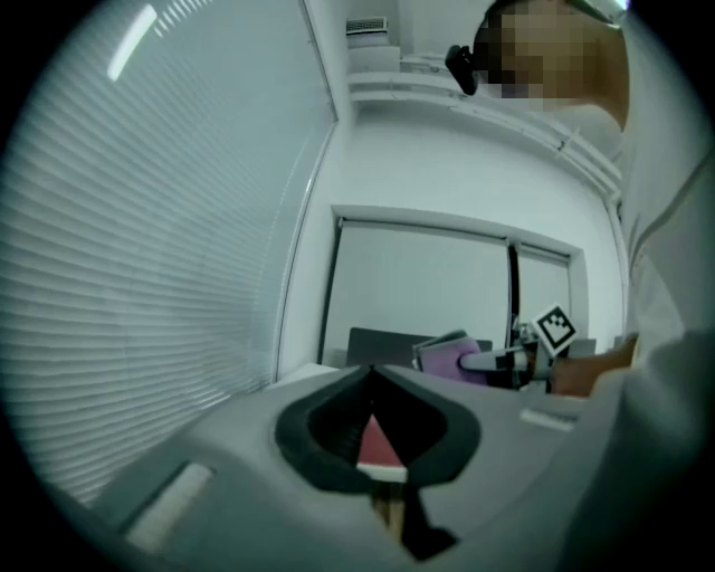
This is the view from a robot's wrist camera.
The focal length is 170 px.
Q1. What's the distance from my viewpoint to the spot at pixel (399, 291)? Answer in centimetres. Roughly is fine.
A1. 115 cm

Q2. Q: distance between the spot at pixel (425, 251) and the spot at pixel (504, 237)? Answer in centimetres. Roughly is fine.
A2. 72 cm

Q3. In terms of depth, which comes first from the camera: the spot at pixel (504, 237) or the spot at pixel (296, 388)?
A3. The spot at pixel (296, 388)

Q4. Depth of the spot at pixel (332, 242) from the viewer? Answer in centimetres. Roughly is fine.
A4. 132 cm

Q5. Give the 3D distance separating the spot at pixel (296, 388) and the spot at pixel (399, 291). Answer in centimetres. Roughly is fine.
A5. 111 cm

